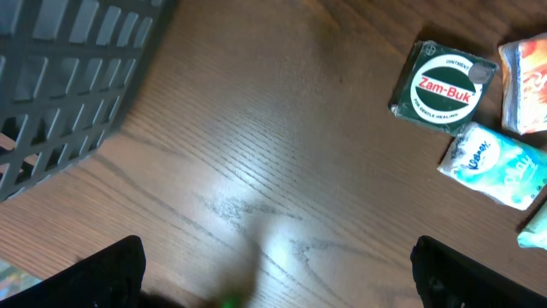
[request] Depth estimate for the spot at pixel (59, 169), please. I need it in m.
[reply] Approximately 0.228 m.
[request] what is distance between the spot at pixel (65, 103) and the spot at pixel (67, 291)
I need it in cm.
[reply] Estimated: 15.9 cm.
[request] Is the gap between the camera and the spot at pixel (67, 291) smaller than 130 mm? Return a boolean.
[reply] True
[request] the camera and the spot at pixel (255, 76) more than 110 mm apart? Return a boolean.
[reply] True
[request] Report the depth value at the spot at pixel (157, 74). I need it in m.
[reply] Somewhere near 0.284 m.
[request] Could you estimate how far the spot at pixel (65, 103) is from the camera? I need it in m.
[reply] Around 0.180 m.
